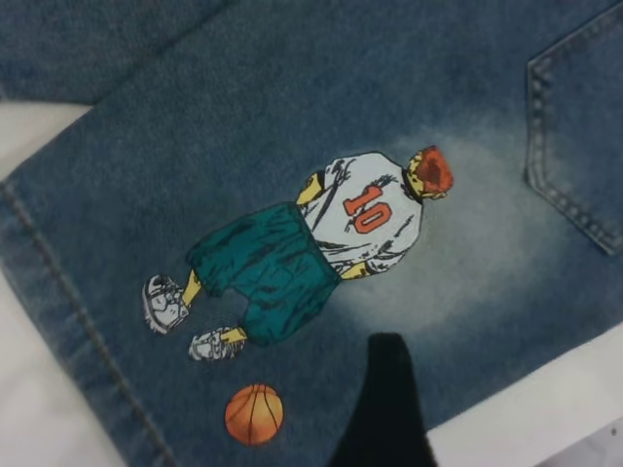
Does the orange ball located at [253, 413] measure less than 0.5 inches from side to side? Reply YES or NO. NO
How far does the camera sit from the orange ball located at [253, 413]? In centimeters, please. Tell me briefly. Along the camera's viewing axis, the orange ball located at [253, 413] is 26.4 centimeters out.
